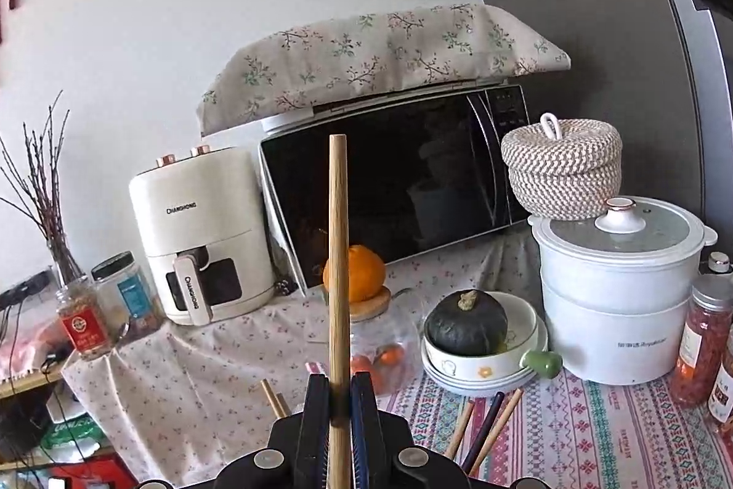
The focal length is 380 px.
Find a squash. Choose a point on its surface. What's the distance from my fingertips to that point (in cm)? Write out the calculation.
Where the fingertips would meet: at (345, 392), depth ~ 12.9 cm
Squash: at (467, 325), depth ~ 42.4 cm
Forward = object depth - fingertip depth = 42.4 - 12.9 = 29.5 cm
Right of the fingertips ~ 14.5 cm
Down from the fingertips ~ 0.8 cm
Straight-line distance = sqrt(forward**2 + right**2 + down**2) = sqrt(29.5**2 + 14.5**2 + 0.8**2) = 32.9 cm
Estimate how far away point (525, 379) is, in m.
0.414
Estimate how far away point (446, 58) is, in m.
0.475
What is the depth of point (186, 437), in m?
0.655
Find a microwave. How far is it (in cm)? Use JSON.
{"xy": [426, 172], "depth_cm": 56.1}
